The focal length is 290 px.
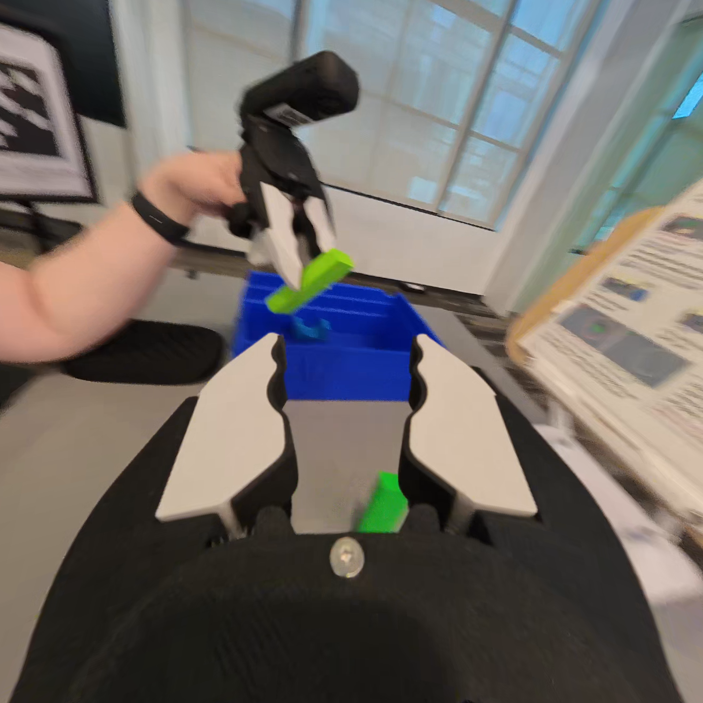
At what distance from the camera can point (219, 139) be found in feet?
7.575

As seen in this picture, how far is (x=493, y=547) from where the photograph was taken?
55mm

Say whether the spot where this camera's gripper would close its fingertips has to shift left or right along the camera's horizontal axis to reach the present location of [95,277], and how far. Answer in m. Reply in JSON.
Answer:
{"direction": "left", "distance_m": 0.278}

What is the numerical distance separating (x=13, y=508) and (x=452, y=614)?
366 mm

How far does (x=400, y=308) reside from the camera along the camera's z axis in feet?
1.859

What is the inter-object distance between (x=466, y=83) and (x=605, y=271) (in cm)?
304.9

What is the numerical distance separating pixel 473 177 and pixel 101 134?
117.56 inches

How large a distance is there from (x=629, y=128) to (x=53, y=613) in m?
3.915

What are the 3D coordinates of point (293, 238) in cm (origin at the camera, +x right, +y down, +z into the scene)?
(-5.3, -10.2, 26.7)

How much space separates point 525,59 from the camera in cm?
243.5

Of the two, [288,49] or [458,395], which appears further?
[288,49]

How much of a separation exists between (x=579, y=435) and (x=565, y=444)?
0.936m

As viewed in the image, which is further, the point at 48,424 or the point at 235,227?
the point at 48,424

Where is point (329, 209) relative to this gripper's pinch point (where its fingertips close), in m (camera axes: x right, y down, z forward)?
(-0.022, -0.146, 0.171)

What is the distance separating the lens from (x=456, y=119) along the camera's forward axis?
2.571 metres

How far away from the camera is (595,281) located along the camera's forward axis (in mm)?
360

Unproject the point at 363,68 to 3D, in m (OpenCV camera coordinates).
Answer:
(0.088, -2.168, 2.261)

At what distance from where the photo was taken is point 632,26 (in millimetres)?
2291

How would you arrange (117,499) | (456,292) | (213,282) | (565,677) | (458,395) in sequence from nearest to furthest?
(565,677) < (117,499) < (458,395) < (213,282) < (456,292)

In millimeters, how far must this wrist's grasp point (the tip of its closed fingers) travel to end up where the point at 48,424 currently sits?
363

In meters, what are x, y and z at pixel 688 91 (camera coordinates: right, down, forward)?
(2.923, -2.253, 2.558)

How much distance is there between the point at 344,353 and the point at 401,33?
300.7 centimetres

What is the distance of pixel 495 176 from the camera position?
9.550ft

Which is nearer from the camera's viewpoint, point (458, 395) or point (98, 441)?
point (458, 395)

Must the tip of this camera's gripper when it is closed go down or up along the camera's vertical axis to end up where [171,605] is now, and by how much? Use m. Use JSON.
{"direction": "down", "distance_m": 0.045}

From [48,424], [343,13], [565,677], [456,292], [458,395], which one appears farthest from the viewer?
[456,292]

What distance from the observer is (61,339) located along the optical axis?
335 mm
